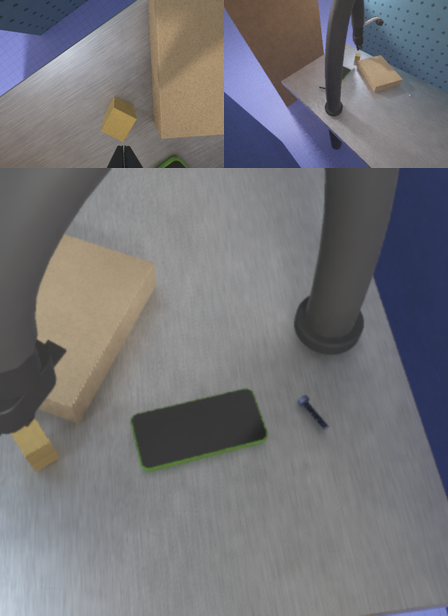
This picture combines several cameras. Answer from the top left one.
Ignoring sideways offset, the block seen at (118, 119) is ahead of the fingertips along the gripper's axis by 41 mm.
